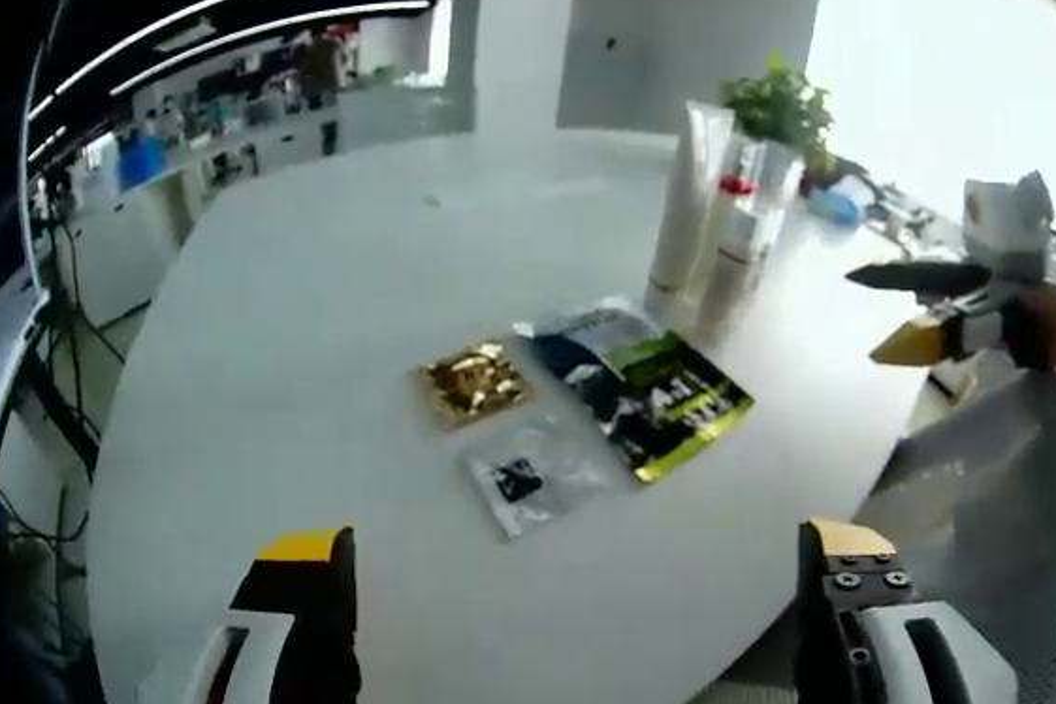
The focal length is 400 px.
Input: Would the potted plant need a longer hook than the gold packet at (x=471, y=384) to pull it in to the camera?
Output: yes
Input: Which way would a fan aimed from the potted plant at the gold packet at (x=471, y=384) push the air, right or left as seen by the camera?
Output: left
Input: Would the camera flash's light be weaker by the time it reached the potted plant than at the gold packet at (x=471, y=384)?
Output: yes
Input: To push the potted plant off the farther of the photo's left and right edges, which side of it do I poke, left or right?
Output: right
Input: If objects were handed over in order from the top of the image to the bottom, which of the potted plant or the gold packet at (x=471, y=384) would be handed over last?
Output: the gold packet
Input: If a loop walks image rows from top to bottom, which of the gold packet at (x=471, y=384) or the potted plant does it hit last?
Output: the gold packet
